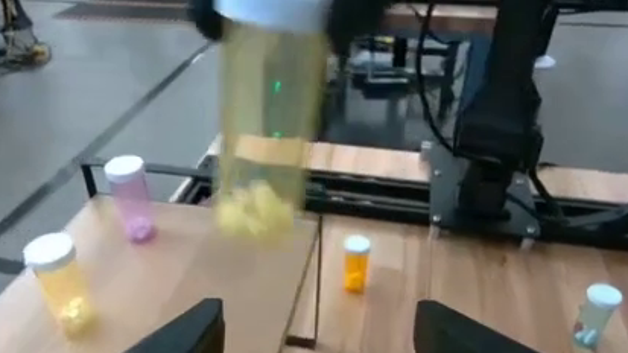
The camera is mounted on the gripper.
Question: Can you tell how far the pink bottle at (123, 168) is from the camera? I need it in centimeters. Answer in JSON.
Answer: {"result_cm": 34.0}

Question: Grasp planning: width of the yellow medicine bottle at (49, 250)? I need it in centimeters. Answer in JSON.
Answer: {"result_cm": 2.4}

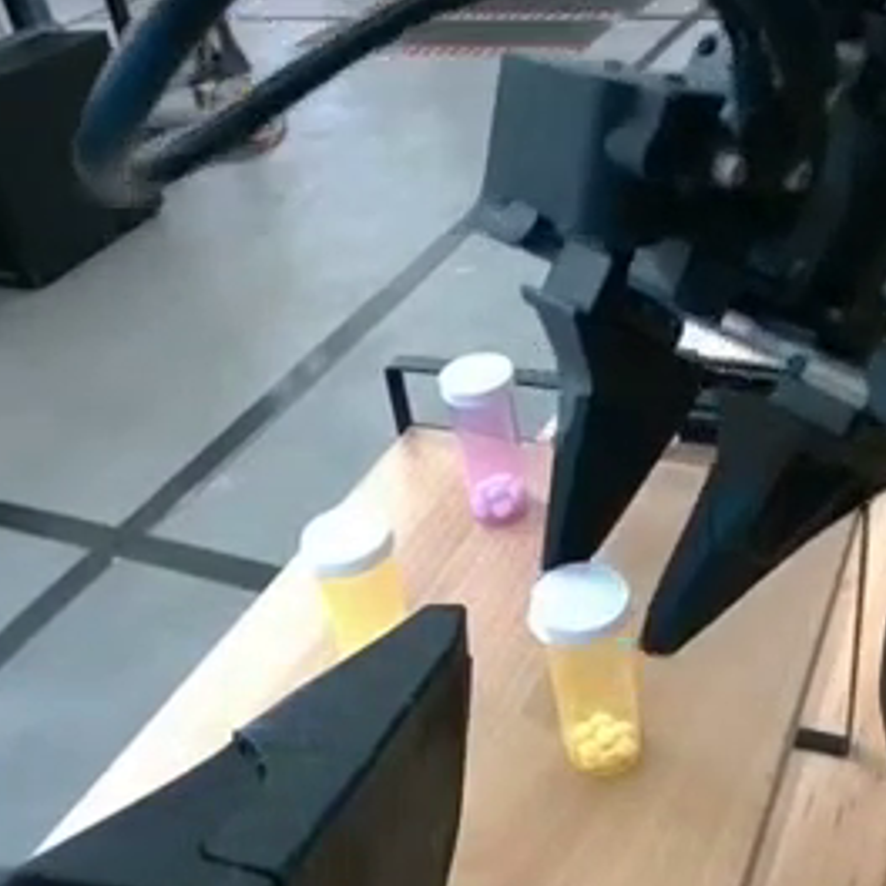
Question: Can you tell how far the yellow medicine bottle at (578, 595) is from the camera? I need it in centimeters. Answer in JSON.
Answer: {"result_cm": 28.5}

